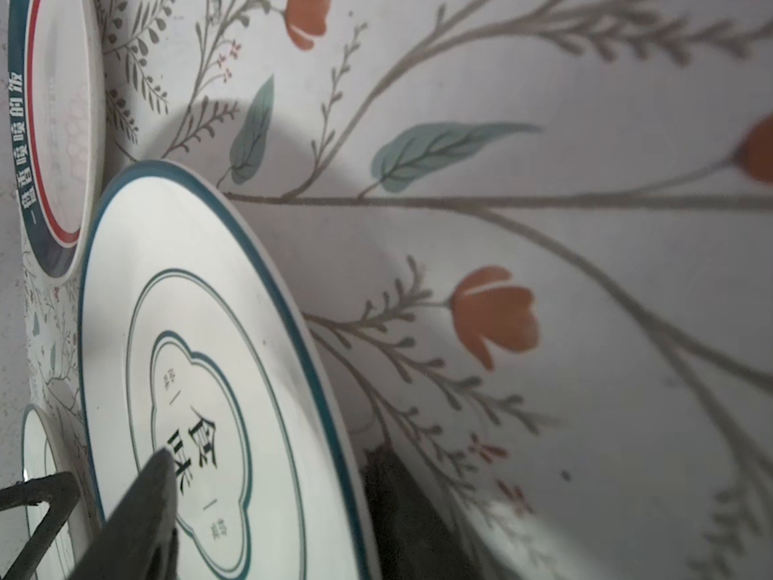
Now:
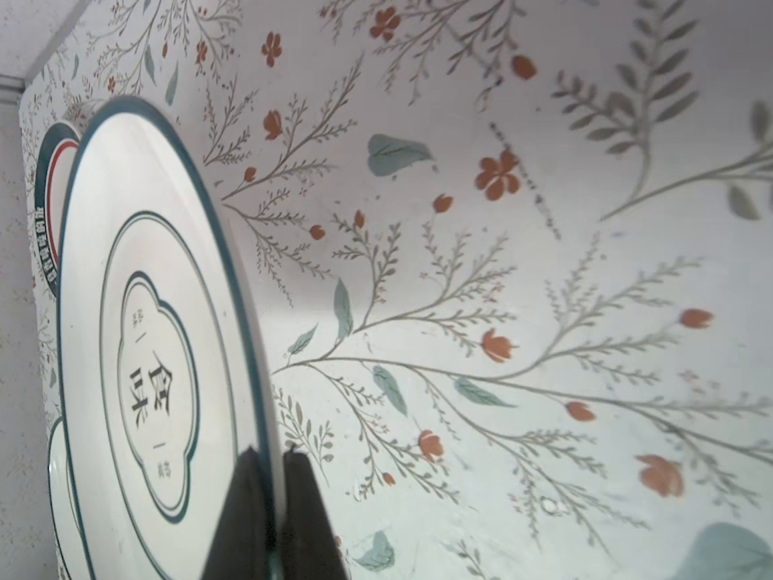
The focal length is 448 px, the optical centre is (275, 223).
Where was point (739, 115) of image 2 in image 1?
out of view
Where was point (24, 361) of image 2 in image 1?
[9, 278]
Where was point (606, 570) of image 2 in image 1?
out of view
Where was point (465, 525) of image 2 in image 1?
out of view
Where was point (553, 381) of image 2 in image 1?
out of view
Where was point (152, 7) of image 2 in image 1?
out of view
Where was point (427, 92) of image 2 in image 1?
out of view
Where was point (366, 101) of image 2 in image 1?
out of view
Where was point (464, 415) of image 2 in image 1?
out of view
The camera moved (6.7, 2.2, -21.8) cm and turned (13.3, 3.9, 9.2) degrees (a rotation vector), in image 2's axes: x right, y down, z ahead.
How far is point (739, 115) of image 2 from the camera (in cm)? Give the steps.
Same point in image 1: out of view, so can't triangulate
Estimated depth ≈ 12.2 cm
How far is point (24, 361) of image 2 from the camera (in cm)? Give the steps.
Same point in image 1: (9, 278)
Lens distortion: small, but non-square pixels can throw off triangulation
Estimated depth ≈ 65.1 cm
